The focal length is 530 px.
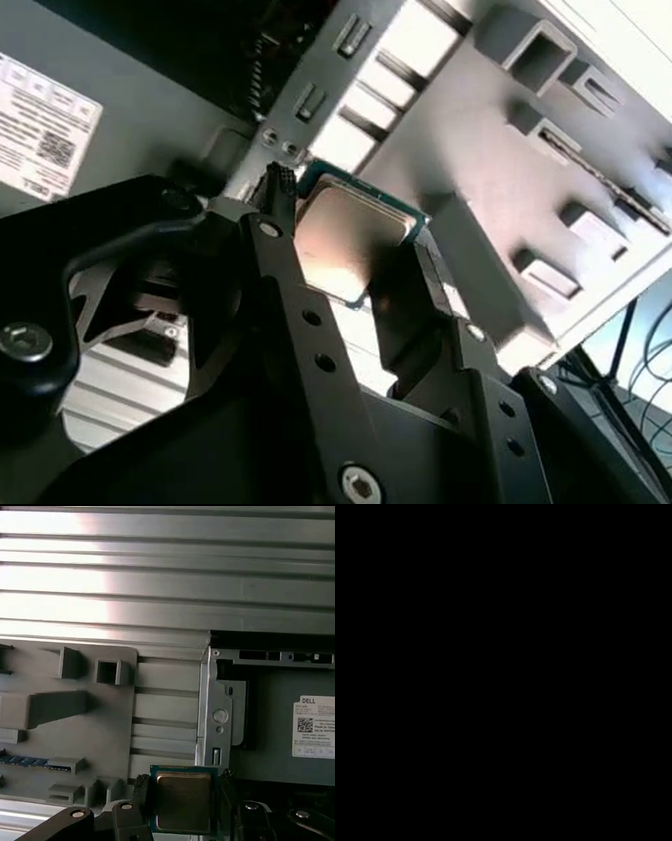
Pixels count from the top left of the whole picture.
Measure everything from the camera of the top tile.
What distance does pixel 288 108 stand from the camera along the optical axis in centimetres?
15.8

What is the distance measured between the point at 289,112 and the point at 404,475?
113 mm

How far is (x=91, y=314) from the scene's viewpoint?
3.71 inches

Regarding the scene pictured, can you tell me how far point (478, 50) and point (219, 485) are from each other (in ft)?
1.007

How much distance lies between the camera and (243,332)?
95mm

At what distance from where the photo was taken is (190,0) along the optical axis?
0.916 feet

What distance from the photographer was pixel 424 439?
0.087 meters

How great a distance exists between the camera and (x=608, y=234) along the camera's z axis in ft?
1.284

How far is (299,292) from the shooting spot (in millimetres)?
96

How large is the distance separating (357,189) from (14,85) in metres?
0.111

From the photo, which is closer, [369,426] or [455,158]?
[369,426]

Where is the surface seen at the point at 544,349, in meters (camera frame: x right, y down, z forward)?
(0.100, 0.047, 0.262)

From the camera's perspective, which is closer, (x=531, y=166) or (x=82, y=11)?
(x=82, y=11)

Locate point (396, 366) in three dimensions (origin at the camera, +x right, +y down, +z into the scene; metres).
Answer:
(0.015, 0.029, 0.135)

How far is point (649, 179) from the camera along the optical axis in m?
0.382

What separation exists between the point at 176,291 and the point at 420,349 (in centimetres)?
5.9

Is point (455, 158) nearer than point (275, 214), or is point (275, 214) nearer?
point (275, 214)

